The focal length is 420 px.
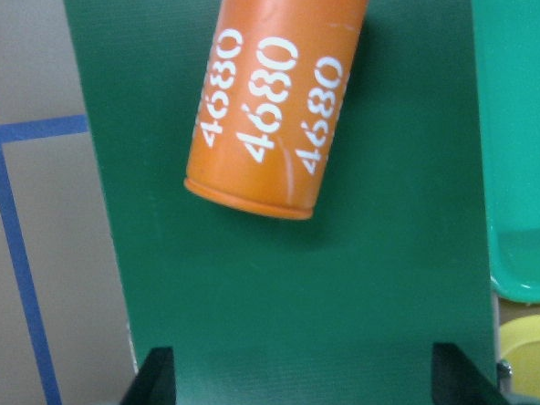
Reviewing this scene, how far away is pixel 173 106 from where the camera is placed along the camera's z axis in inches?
6.50

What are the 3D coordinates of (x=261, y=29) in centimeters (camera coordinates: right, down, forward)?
(-0.2, -4.8, 11.7)

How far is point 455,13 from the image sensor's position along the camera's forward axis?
0.155m

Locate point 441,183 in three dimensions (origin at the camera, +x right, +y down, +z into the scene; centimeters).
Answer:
(6.6, -0.7, 16.4)

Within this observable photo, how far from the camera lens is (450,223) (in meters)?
0.166

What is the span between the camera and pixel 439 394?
0.140 meters

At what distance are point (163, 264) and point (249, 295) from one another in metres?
0.037

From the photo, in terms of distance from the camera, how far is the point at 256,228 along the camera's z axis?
0.171 meters

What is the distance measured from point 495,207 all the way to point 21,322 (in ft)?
0.942

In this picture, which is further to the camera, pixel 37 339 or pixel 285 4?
pixel 37 339

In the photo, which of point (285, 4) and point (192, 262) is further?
point (192, 262)

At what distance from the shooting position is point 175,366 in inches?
7.06

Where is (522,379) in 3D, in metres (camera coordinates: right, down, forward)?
(0.147, 0.103, 0.247)

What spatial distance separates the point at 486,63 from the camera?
221 mm

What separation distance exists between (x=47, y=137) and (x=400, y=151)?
19.3cm

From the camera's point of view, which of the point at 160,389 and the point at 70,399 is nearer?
the point at 160,389

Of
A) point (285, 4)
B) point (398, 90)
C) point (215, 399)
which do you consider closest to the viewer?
point (285, 4)

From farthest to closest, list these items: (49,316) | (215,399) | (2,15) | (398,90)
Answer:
(49,316) > (2,15) > (215,399) > (398,90)

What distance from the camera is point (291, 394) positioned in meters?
0.180

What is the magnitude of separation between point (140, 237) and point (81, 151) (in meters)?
0.097

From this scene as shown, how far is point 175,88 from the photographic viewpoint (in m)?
0.164

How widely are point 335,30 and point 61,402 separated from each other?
0.275 metres

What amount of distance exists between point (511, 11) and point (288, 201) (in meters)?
0.178
